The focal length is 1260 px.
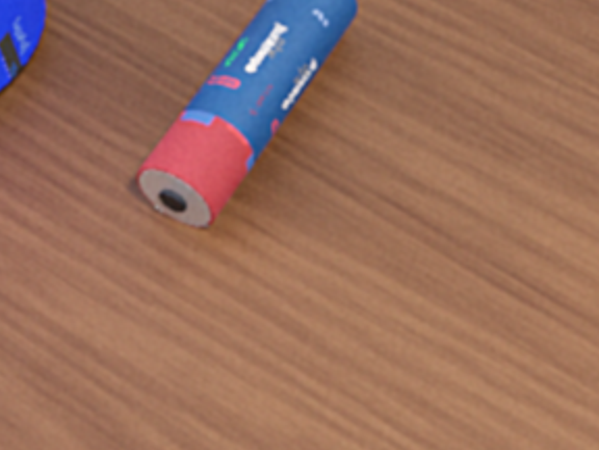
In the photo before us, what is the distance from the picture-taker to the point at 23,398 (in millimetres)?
250

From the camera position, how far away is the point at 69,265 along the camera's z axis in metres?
0.267

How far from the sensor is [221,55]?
0.298 meters

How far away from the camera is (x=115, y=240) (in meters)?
0.270

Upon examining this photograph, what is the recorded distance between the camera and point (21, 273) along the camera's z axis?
267 mm
